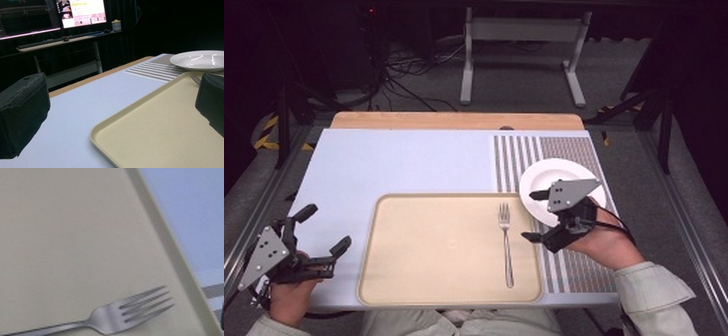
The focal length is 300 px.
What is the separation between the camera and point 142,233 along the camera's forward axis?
0.294 metres

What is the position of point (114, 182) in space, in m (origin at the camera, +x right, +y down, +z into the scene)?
(0.002, -0.072, 0.320)

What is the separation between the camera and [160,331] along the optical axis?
24.5cm

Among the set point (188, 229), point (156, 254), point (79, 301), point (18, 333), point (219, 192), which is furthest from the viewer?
point (219, 192)

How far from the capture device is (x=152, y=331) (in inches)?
9.56

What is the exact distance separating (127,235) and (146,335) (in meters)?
0.095

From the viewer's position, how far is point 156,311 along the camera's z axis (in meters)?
0.253

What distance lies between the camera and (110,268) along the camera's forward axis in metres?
0.262

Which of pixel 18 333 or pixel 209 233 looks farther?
pixel 209 233

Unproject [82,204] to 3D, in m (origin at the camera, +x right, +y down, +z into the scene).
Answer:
(-0.029, -0.045, 0.292)

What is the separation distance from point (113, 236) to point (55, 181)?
83 millimetres

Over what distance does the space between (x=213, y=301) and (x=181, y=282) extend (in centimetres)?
3.4

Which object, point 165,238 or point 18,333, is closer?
point 18,333

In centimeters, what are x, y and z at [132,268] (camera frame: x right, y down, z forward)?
(1.7, 1.5, 26.9)

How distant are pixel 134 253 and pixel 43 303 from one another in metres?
0.096

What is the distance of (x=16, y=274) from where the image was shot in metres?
0.233

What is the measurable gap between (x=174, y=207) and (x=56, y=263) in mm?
149

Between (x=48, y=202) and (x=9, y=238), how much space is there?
55 millimetres

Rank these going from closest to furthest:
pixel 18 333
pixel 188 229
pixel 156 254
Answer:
pixel 18 333
pixel 156 254
pixel 188 229

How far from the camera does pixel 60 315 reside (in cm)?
22.6

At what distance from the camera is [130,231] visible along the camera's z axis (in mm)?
291

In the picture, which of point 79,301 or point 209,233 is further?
point 209,233

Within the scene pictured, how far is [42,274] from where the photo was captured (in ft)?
0.788
